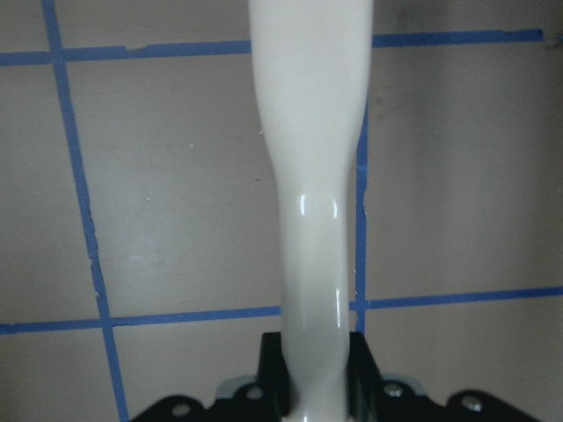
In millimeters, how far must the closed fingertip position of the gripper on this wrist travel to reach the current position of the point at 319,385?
20

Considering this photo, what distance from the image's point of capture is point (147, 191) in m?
0.358

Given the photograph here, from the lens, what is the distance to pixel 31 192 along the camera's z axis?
0.351 m

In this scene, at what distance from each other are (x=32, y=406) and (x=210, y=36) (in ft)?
1.311

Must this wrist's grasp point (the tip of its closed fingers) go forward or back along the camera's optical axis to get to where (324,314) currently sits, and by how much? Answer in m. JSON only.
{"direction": "back", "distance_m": 0.021}

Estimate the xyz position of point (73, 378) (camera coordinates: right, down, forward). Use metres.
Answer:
(-0.208, 0.165, 0.404)

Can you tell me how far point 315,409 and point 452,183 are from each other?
290 millimetres

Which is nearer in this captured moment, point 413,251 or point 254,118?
point 254,118

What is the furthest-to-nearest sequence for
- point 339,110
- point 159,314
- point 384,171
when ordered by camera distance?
point 159,314 → point 384,171 → point 339,110

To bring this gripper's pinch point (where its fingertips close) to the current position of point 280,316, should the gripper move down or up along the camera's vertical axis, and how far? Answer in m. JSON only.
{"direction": "down", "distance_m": 0.045}

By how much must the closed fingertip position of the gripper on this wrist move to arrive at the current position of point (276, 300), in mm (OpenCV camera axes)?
(-18, 28, 236)

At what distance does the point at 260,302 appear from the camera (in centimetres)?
39.5

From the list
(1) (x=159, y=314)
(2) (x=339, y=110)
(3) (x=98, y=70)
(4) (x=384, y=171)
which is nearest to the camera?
(2) (x=339, y=110)

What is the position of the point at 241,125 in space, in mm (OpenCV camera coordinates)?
(-35, -74, 348)

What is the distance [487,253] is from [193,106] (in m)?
0.307

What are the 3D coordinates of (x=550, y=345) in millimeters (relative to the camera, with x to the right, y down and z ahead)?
(282, 141, 428)

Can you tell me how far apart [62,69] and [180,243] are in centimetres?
17.2

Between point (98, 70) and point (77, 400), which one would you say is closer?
point (98, 70)

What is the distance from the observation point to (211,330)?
399 millimetres

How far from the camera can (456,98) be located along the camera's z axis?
13.89 inches

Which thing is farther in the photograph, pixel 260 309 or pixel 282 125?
pixel 260 309

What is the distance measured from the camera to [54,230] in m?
0.361

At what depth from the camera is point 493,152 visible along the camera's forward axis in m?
0.368

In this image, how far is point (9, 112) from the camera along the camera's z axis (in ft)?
1.093

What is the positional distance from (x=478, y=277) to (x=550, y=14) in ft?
0.788

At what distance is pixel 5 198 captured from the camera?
35.1 cm

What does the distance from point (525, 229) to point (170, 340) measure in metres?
0.360
